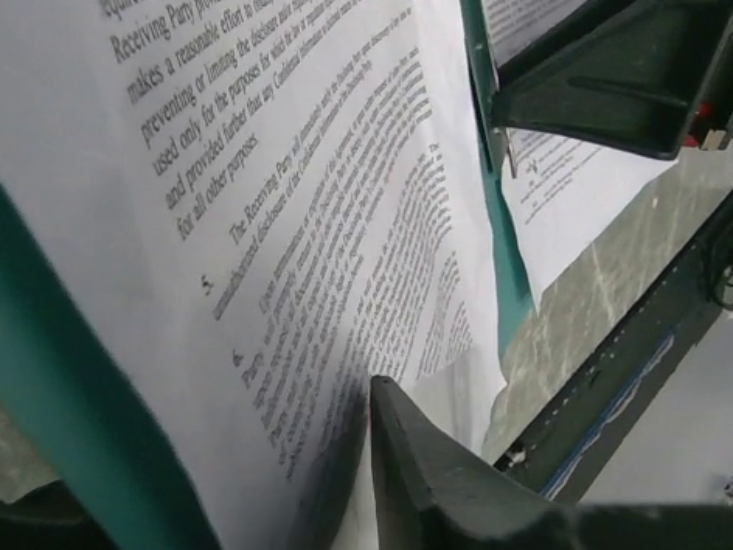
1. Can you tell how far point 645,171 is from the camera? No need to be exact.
~46 cm
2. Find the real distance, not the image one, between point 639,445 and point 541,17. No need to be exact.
~42 cm
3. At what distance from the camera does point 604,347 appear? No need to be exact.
~48 cm
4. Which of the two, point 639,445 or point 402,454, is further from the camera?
point 639,445
